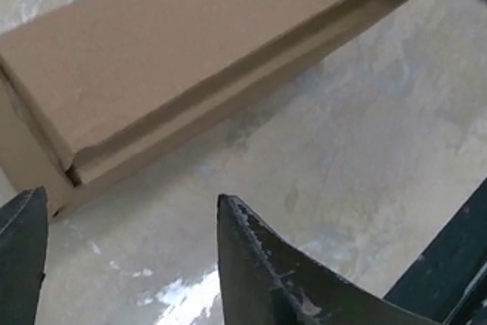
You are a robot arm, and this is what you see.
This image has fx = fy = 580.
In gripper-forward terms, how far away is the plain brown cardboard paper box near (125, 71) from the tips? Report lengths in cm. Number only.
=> 4
